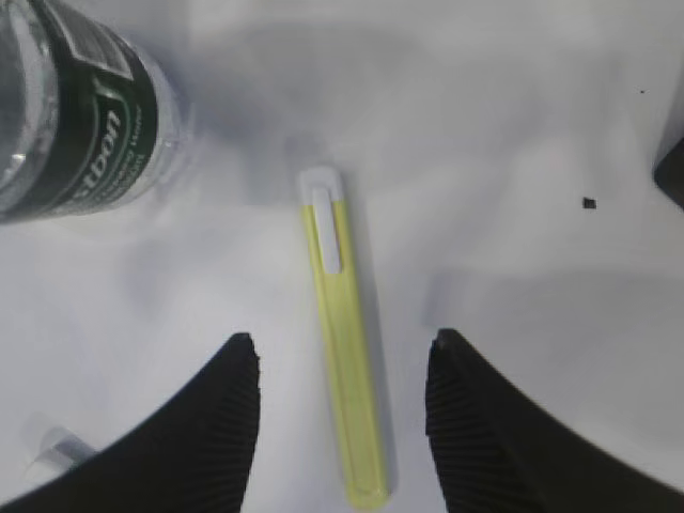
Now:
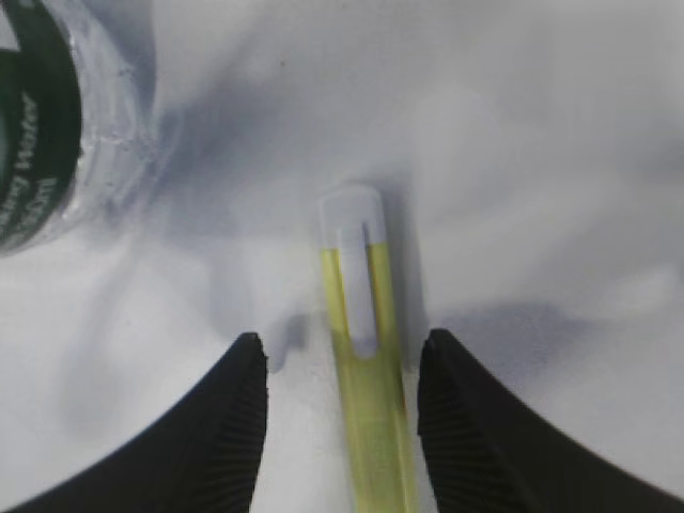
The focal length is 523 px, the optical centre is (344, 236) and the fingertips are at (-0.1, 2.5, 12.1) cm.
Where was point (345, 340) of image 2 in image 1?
[319, 267]
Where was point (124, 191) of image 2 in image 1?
[169, 176]
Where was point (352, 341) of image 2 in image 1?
[323, 265]
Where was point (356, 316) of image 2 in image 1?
[326, 247]
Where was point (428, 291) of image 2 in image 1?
[374, 242]
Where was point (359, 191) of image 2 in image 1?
[325, 169]
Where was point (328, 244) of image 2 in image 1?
[306, 202]
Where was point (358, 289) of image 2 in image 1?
[326, 228]
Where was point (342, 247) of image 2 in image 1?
[315, 202]
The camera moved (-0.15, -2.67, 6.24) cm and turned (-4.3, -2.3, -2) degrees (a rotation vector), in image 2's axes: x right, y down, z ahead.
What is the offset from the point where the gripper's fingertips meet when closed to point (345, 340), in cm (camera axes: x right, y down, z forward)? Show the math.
In image 1: (319, 267)
Lens distortion: small
With the camera's turn undone = (319, 267) rotated by (4.3, 2.3, 2) degrees = (340, 227)
Parallax in y = 227 - 340 = -113 px
Pixels from centre = 227 - 236 = -9 px
Depth = (focal length × move down - pixels from centre × move ahead) / parallax = (523 × (-2.67) - (-9) × 6.24) / (-113) = (-1396.41 - (-56.16)) / (-113) = -1340.25 / (-113) = 11.9 cm
Right of the camera = (x - centre x) × depth / focal length = (345 - 344) × 11.9 / 523 = 0.0 cm
Down from the camera = (y - centre y) × depth / focal length = (340 - 236) × 11.9 / 523 = 2.4 cm
From the fingertips = (right, down, depth) - fingertips = (0.0, 2.4, 11.9) - (-0.1, 2.5, 12.1) = (0.1, -0.1, -0.2) cm
Between the fingers? yes
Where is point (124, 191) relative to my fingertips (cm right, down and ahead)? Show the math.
In image 1: (169, 176)
Lens distortion: small
With the camera's turn undone = (169, 176) rotated by (4.3, 2.3, 2) degrees = (193, 131)
Parallax in x = 193 - 124 = 69 px
Pixels from centre = 193 - 344 = -151 px
Depth = (focal length × move right - pixels from centre × move ahead) / parallax = (523 × (-0.15) - (-151) × 6.24) / 69 = (-78.45 - (-942.24)) / 69 = 863.79 / 69 = 12.5 cm
Right of the camera = (x - centre x) × depth / focal length = (124 - 344) × 12.5 / 523 = -5.3 cm
Down from the camera = (y - centre y) × depth / focal length = (191 - 236) × 12.5 / 523 = -1.1 cm
From the fingertips = (right, down, depth) - fingertips = (-5.3, -1.1, 12.5) - (-0.1, 2.5, 12.1) = (-5.2, -3.6, 0.4) cm
Between the fingers? no
